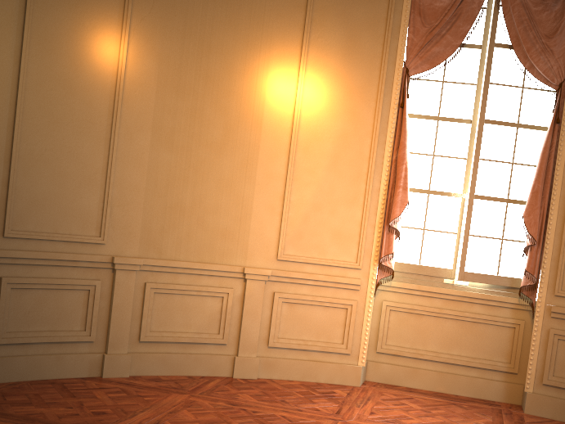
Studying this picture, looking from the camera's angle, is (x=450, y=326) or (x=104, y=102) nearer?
(x=104, y=102)

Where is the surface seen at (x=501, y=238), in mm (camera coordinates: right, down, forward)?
(1809, 215, 5856)

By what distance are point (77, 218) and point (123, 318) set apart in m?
0.80

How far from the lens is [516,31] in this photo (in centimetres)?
574

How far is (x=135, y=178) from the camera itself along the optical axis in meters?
5.46

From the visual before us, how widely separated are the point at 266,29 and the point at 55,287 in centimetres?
250

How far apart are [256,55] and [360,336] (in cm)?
239

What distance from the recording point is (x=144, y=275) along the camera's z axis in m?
5.54

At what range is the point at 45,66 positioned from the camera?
5049mm

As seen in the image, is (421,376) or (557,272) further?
(421,376)

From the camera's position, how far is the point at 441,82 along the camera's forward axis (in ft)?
20.0

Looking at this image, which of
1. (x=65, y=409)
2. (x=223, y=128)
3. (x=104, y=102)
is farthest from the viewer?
(x=223, y=128)

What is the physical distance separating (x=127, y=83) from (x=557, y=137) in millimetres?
3292

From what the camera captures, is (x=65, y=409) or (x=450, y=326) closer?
(x=65, y=409)

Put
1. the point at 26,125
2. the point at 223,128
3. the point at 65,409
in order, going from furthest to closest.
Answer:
the point at 223,128, the point at 26,125, the point at 65,409

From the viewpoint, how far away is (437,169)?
6074 mm

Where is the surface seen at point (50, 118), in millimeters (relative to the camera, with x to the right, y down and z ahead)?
(-1543, -619, 5094)

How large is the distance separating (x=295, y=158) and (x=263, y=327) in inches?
54.6

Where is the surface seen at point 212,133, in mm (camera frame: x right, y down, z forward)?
(-532, -601, 5702)

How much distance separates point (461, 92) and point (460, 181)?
738 millimetres

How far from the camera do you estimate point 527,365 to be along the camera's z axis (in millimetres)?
5819

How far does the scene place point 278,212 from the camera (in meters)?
5.86

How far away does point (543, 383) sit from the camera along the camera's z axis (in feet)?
18.0
